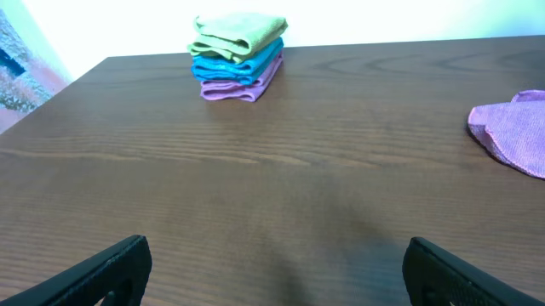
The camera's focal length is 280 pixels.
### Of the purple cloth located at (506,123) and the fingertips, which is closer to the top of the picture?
the purple cloth located at (506,123)

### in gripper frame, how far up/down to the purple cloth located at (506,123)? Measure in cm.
down by 3.4

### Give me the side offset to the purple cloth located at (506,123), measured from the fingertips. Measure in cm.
right by 26.3

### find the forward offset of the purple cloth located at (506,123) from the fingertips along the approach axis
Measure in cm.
22.3

